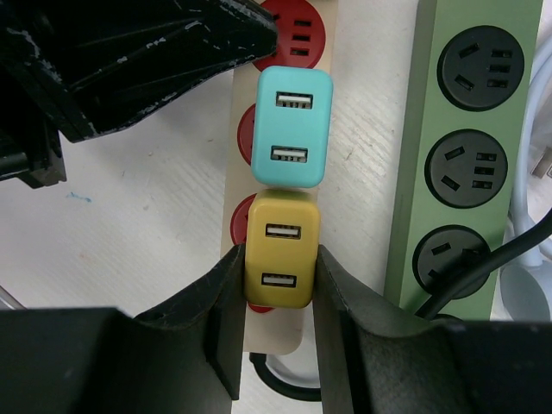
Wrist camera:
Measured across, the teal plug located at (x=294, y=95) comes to 2.5 cm.
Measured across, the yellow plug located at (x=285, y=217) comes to 2.6 cm.
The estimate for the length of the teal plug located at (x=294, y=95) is 4.0 cm.
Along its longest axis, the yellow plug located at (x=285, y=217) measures 4.2 cm.
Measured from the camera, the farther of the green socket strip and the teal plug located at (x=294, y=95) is the green socket strip.
